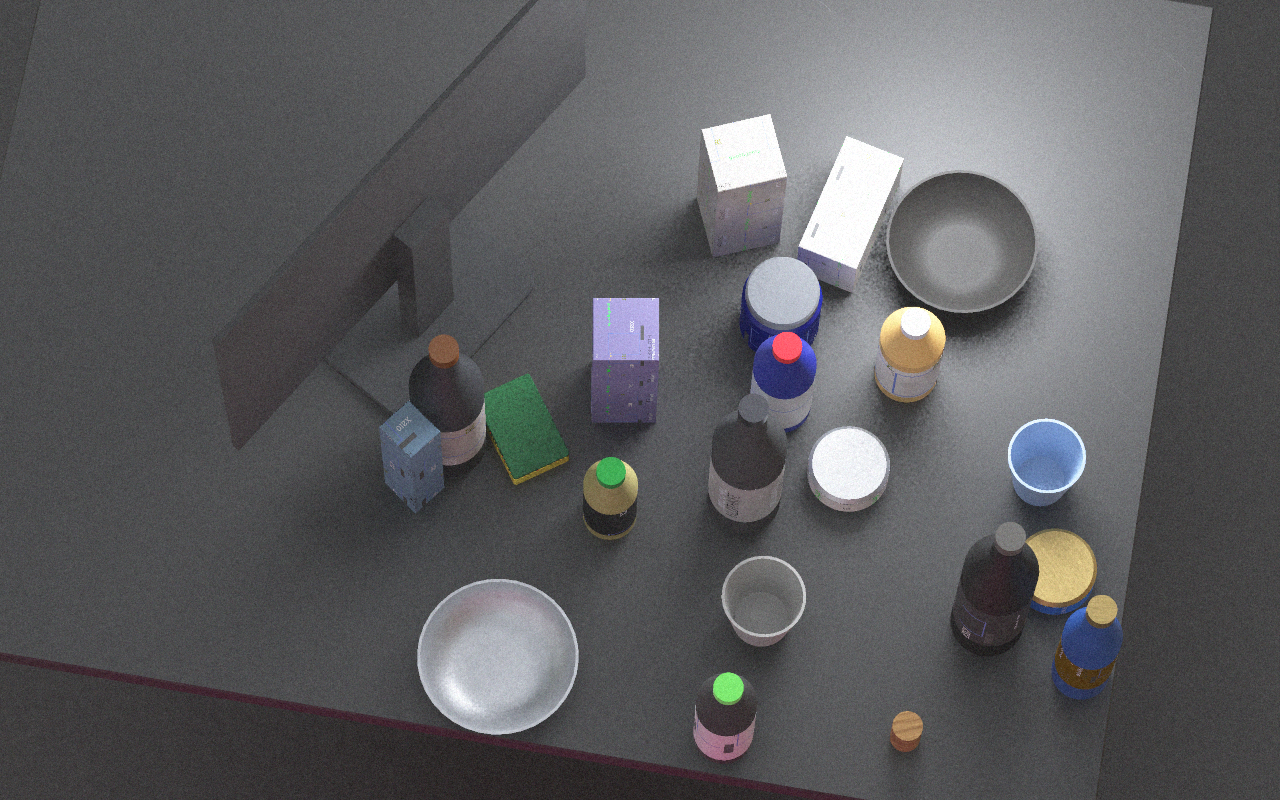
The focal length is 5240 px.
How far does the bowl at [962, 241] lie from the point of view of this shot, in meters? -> The camera is 5.54 meters from the bowl at [962, 241].
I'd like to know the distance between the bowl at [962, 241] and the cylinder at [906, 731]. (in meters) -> Roughly 0.55 meters.
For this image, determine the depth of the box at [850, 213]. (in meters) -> Close to 5.47 meters.
